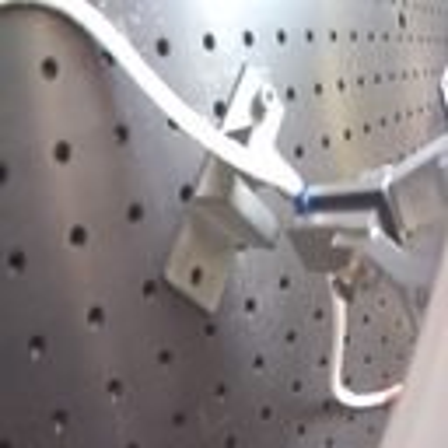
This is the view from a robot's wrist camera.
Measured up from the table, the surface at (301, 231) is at 5.1 centimeters.
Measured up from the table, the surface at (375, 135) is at 0.0 centimeters.
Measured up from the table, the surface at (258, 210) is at 2.8 centimeters.
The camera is 13.7 centimeters above the table.
